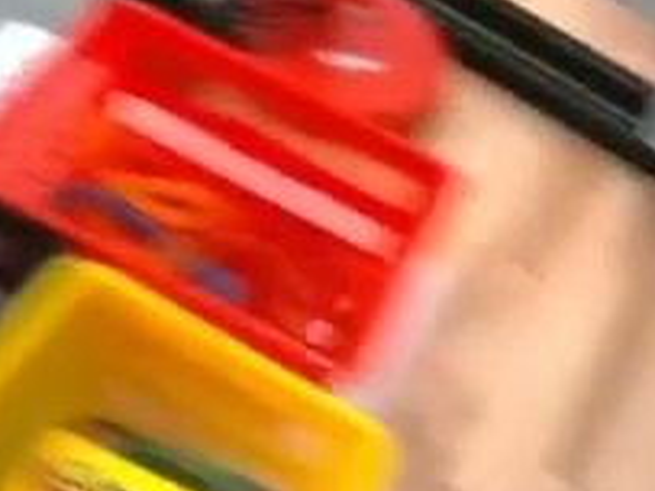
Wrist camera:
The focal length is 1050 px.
The spot at column 521, row 140 and the spot at column 275, row 373: which one is nearer to the camera? Tell me briefly.
The spot at column 275, row 373 is nearer.

At what distance from the camera does the spot at column 224, row 88 appear? A rough figure will do. Tell me briefly.
Approximately 16 inches.

Estimate how far from the lens the spot at column 198, row 418 is. A rough figure will do. Tell me briefly.
The depth is 13 inches.

